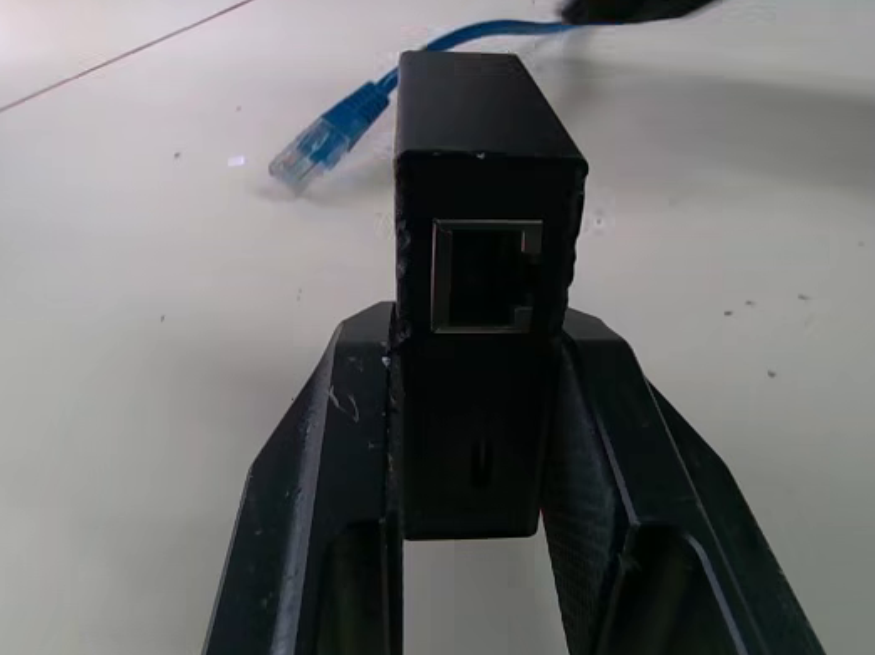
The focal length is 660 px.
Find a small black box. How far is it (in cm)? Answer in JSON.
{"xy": [480, 283], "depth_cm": 7.5}
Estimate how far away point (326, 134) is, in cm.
18.8
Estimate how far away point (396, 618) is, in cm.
6.2
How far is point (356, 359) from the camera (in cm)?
7.8
